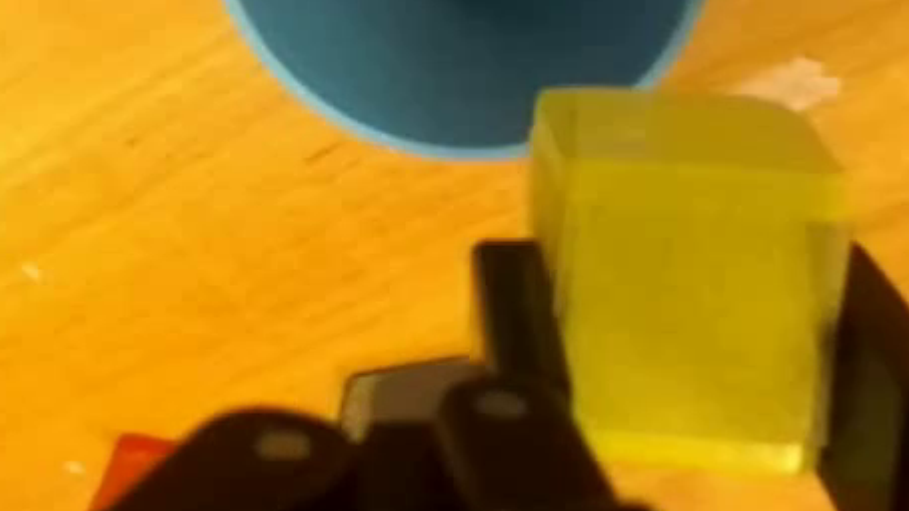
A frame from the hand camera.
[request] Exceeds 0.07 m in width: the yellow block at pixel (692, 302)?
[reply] no
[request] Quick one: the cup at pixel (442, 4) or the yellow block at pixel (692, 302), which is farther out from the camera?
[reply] the cup
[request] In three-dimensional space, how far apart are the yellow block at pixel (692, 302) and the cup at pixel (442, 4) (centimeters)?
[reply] about 13.4 cm
